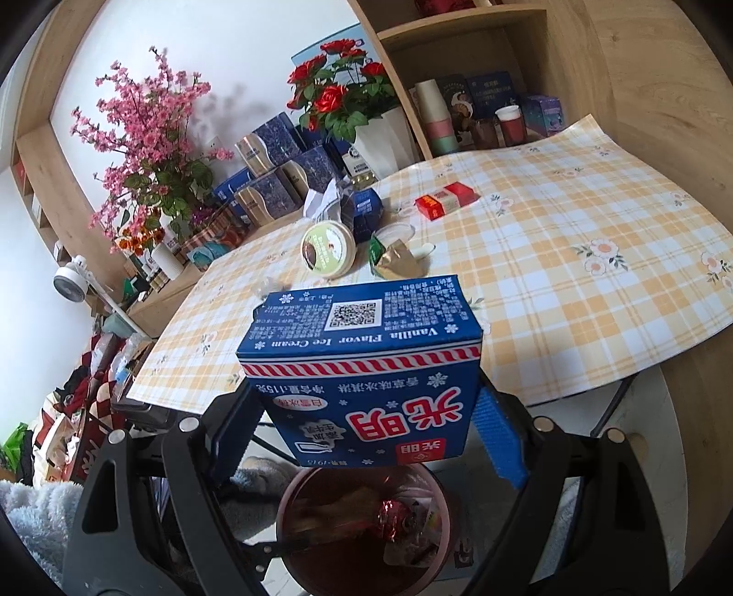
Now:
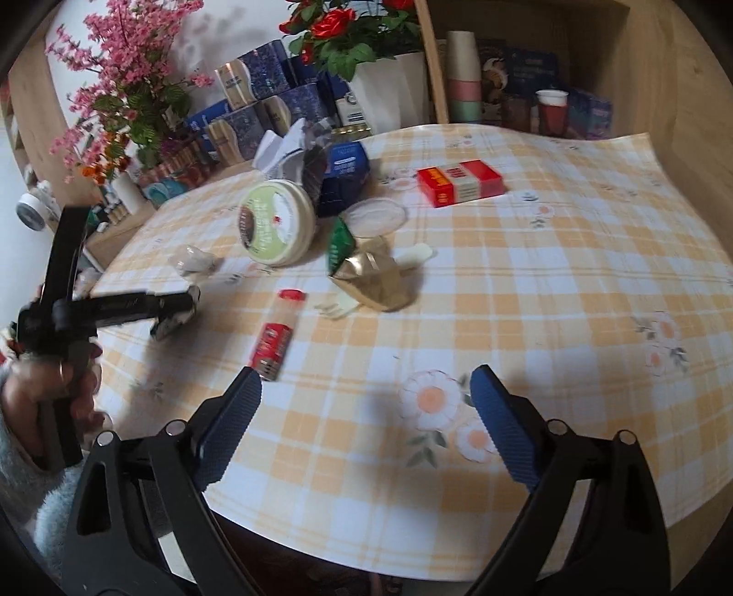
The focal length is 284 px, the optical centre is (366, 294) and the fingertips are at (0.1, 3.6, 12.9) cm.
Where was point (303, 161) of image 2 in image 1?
[340, 206]
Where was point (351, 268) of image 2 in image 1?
[386, 260]
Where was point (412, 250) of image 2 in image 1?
[421, 248]
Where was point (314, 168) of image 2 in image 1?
[346, 211]
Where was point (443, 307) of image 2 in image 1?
[444, 272]
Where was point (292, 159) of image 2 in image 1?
[333, 206]
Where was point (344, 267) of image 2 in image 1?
[381, 260]
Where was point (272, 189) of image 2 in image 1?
[324, 227]
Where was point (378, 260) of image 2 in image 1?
[401, 253]
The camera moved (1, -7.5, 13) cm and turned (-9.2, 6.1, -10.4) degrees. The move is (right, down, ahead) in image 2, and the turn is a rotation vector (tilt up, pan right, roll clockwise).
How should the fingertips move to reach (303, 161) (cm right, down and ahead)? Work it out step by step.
Same point in image 1: (340, 206)
Lens distortion: too large to triangulate
Depth by eye: about 24.9 cm
Right of the camera: about -6.1 cm
Down from the camera: about -12.9 cm
Offset = (right, down, depth) - fingertips = (-6.1, -12.9, 24.9) - (0.1, 3.6, 12.9) = (-6.2, -16.5, 12.0) cm
Is that point where the fingertips would close? no
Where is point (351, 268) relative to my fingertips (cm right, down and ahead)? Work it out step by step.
Same point in image 1: (386, 260)
Lens distortion: small
Corrected for the turn = (386, 260) rotated by (9.2, -6.1, 10.4) degrees = (366, 214)
Disparity in y = 214 - 268 = -54 px
Pixels from centre = 214 - 294 = -80 px
Depth = (focal length * move down - pixels from centre * move ahead) / disparity = (284 * (-7.5) - (-80) * 13) / (-54) = (-2130 - (-1040)) / (-54) = -1090 / (-54) = 20.2 cm
Right of the camera = (x - centre x) * depth / focal length = (351 - 366) * 20.2 / 284 = -1.1 cm
Down from the camera = (y - centre y) * depth / focal length = (268 - 294) * 20.2 / 284 = -1.8 cm
Offset = (right, down, depth) - fingertips = (-1.1, -1.8, 20.2) - (0.1, 3.6, 12.9) = (-1.2, -5.4, 7.3) cm
Is that point where the fingertips would close? no
